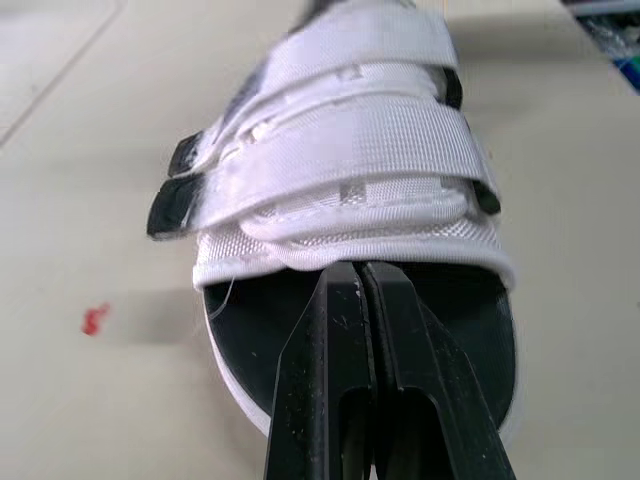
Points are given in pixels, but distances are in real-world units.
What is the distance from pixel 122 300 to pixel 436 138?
5.41 inches

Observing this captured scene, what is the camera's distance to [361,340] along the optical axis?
64mm

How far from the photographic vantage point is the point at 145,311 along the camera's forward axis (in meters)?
0.157

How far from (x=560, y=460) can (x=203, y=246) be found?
0.111m

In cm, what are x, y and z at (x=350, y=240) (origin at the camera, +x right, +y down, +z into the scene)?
(0.7, 0.0, 9.8)

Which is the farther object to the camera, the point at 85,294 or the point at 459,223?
the point at 85,294

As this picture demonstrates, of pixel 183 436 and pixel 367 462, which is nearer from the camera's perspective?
pixel 367 462

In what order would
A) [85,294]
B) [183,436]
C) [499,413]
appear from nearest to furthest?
[499,413]
[183,436]
[85,294]

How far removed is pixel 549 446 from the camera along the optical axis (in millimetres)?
99

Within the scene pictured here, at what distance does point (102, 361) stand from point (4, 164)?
17.6 centimetres

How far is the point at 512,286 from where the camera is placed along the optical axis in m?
0.108

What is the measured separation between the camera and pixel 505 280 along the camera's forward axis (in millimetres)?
107

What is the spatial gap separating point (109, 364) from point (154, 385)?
2.2 cm

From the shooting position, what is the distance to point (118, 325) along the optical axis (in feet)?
0.509

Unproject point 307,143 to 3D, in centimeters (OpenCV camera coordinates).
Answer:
(-0.4, -2.6, 10.6)

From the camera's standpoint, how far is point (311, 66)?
0.119 meters

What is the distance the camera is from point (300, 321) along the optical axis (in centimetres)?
7.1

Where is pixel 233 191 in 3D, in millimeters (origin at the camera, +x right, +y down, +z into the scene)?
(-25, -14, 110)

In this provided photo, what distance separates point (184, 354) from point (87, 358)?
40 millimetres

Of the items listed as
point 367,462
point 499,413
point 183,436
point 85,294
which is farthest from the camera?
point 85,294

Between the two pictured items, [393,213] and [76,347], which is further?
[76,347]

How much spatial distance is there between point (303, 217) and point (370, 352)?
45 mm

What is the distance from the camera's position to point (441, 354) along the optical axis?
6.4cm
